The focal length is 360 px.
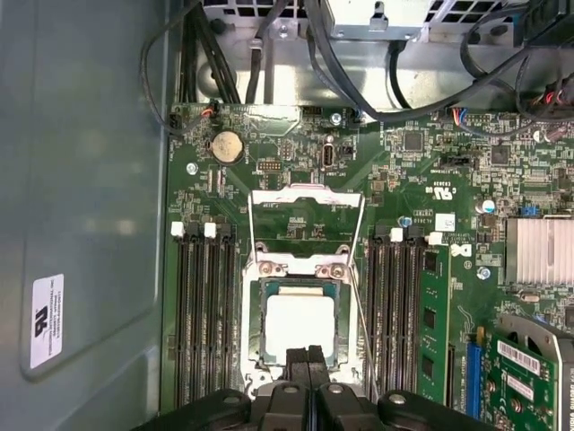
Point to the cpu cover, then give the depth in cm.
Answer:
(307, 192), 18.3 cm

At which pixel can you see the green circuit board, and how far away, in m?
(421,171), 0.235 m

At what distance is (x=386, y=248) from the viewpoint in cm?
22.9

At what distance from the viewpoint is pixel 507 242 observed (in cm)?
23.3

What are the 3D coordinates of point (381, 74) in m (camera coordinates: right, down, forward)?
(0.068, -0.102, 0.250)

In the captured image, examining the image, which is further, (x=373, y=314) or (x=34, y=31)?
(x=373, y=314)

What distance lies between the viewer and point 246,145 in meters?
0.24

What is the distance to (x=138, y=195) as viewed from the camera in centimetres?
20.0

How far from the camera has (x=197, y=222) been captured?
0.22 m

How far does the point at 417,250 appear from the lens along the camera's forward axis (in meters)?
0.23

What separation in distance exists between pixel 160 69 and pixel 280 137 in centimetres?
8.7

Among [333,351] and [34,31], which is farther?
[333,351]

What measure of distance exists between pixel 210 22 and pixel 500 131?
213mm

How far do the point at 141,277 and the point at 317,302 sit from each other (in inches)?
4.20

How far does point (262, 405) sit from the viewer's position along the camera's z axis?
0.339 feet

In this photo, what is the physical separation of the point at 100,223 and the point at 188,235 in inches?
2.79

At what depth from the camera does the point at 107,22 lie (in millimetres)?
159

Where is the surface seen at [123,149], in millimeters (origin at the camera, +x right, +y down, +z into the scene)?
(-82, -35, 179)

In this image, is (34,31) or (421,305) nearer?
(34,31)
